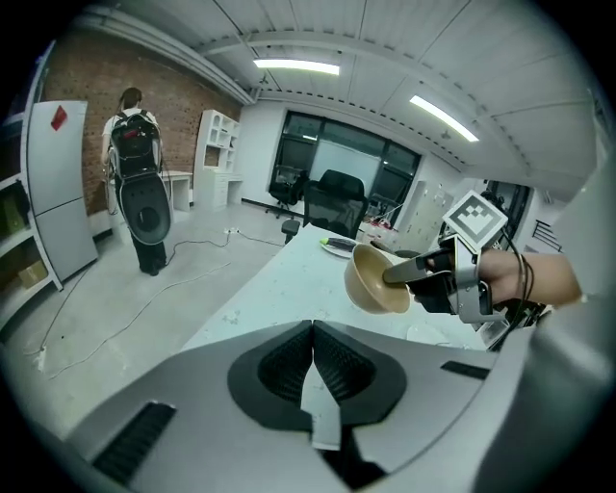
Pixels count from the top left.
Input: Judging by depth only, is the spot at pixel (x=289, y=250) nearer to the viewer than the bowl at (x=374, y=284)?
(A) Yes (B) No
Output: B
